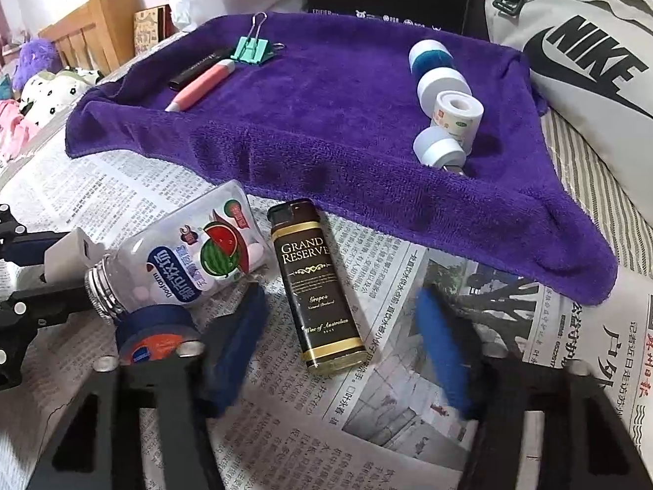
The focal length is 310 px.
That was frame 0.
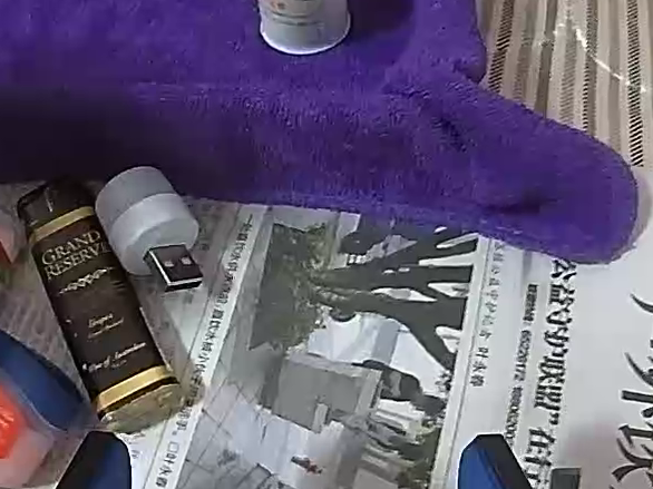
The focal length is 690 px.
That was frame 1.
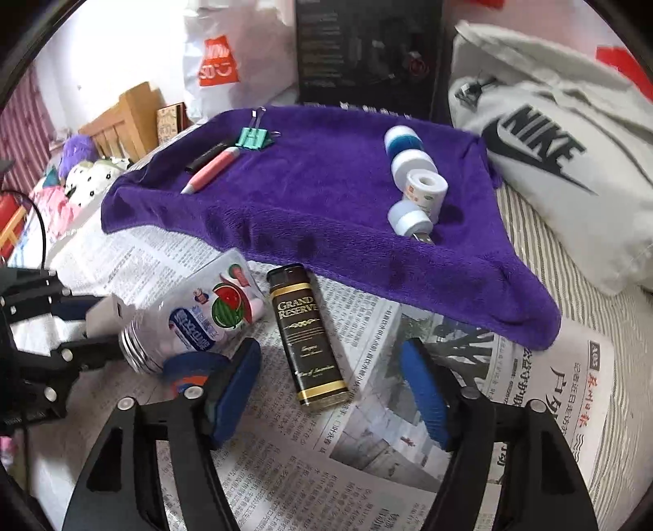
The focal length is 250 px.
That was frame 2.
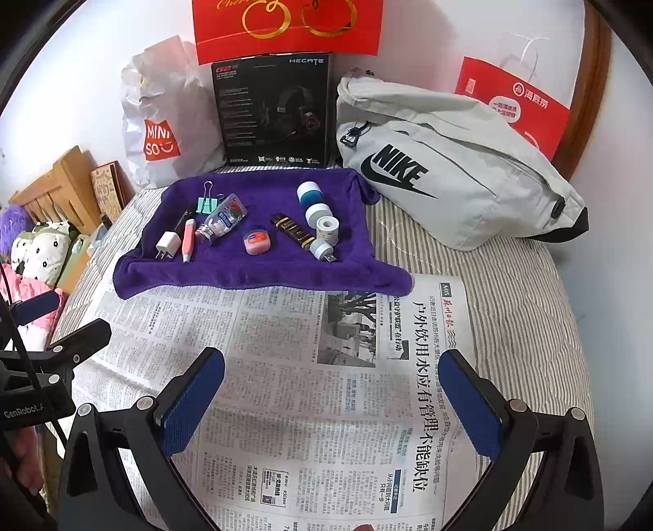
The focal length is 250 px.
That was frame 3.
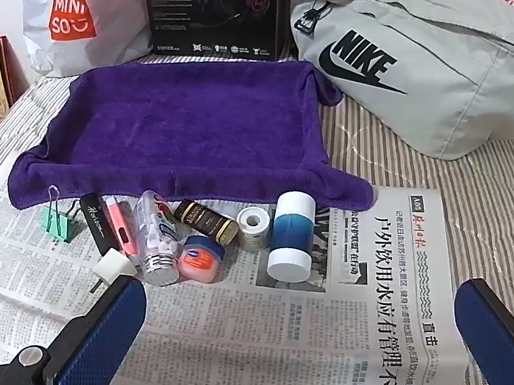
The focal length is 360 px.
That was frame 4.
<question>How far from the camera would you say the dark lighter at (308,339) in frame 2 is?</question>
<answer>Approx. 11.5 centimeters.</answer>
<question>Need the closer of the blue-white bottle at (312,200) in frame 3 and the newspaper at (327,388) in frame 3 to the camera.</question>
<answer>The newspaper.</answer>
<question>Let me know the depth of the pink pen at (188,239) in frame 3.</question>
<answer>Approx. 32.0 centimeters.</answer>
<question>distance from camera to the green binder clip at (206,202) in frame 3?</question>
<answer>Approx. 36.2 centimeters.</answer>
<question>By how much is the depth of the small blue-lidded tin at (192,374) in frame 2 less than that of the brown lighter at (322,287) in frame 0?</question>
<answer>2.3 centimeters.</answer>
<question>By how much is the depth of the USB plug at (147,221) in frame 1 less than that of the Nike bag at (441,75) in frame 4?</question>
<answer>17.1 centimeters.</answer>
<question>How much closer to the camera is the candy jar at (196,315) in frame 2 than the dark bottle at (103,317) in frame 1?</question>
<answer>7.3 centimeters.</answer>
